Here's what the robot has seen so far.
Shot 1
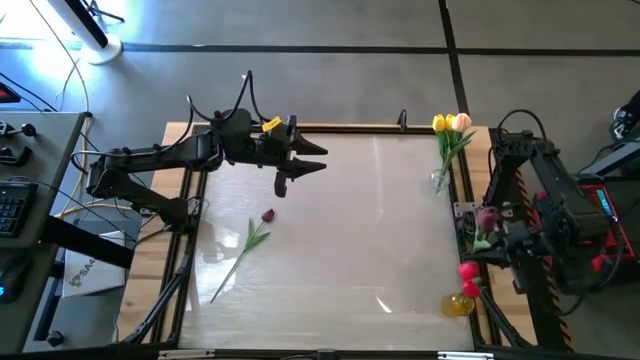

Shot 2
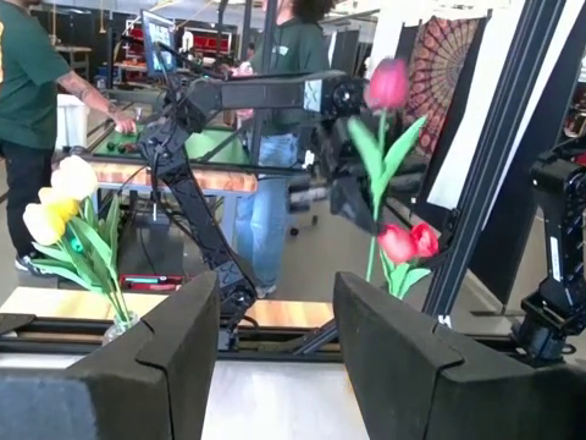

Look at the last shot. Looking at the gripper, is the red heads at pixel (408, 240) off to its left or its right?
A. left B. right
B
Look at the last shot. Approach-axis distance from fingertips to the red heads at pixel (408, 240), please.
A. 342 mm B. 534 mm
A
